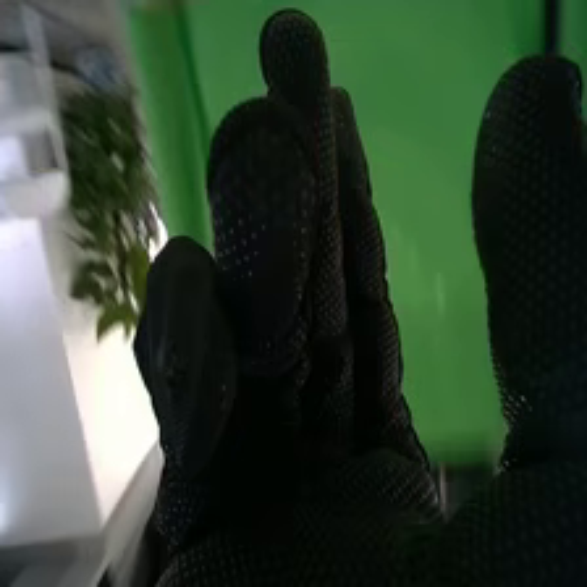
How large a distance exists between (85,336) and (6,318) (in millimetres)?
528

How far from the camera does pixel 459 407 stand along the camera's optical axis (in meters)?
1.350

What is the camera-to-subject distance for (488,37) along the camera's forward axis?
112.6 centimetres

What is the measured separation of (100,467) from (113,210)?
1305 millimetres

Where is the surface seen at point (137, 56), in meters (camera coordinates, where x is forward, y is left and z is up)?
(1.250, 0.675, 0.564)

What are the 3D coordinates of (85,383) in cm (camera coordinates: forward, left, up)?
(255.3, 183.7, -45.2)

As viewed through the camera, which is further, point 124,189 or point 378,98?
point 124,189

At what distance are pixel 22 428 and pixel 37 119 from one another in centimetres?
147.5

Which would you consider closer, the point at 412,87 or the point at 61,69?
the point at 412,87

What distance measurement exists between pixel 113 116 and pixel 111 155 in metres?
0.191

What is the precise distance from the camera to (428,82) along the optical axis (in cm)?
115.1

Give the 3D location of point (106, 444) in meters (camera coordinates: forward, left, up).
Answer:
(2.725, 1.765, -0.798)

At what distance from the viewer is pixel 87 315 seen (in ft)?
8.599

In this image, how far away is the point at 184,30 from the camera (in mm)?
1262

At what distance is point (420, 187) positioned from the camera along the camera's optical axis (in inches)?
47.66

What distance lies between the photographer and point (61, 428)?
2.489 meters

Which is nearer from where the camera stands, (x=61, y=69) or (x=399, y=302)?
(x=399, y=302)

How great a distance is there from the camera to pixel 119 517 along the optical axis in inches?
109.44

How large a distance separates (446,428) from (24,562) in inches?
138.24

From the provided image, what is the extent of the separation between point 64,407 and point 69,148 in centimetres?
122.4

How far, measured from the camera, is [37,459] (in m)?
2.522
